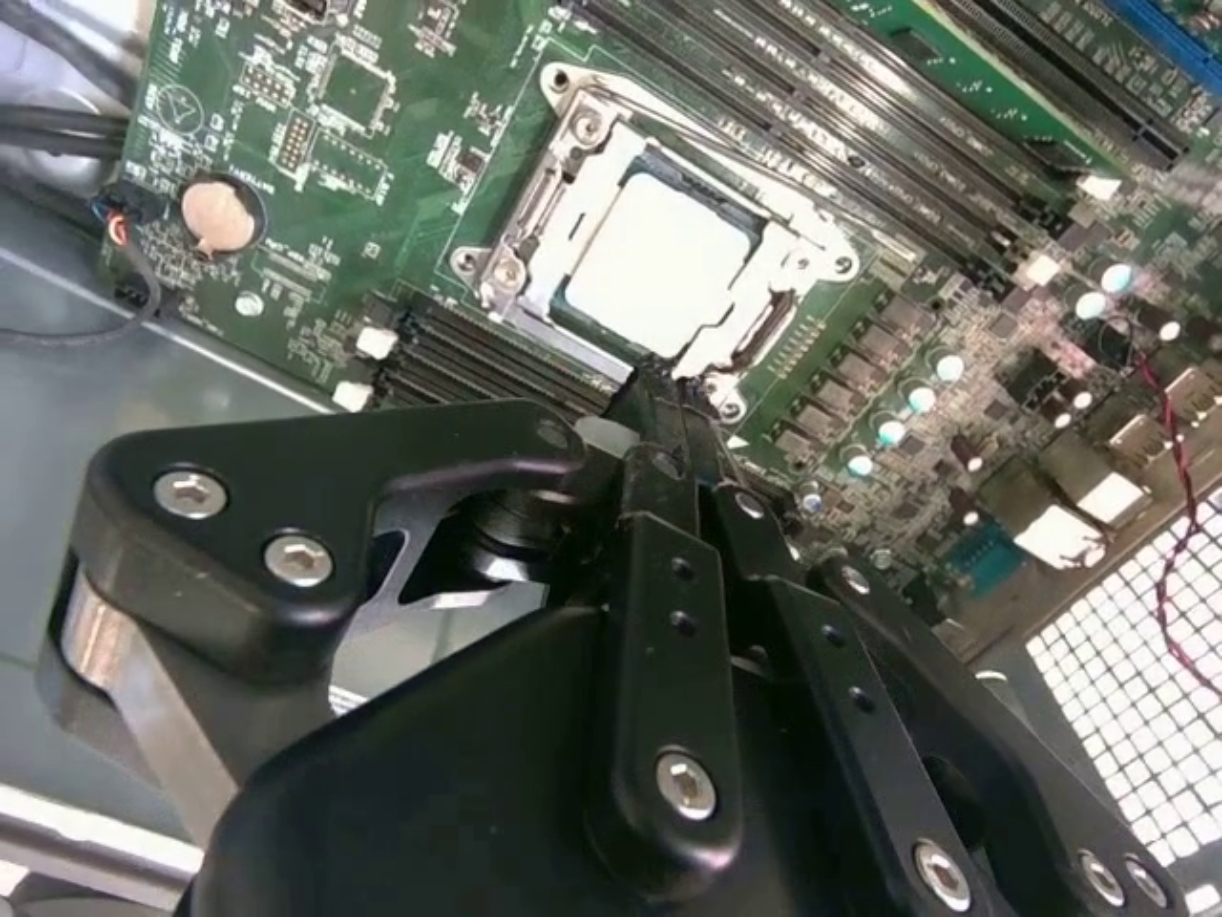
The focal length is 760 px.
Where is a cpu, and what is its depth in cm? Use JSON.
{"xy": [659, 260], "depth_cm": 21.1}
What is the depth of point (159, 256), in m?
0.223
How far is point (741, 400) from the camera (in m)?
0.241
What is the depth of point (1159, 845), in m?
0.185
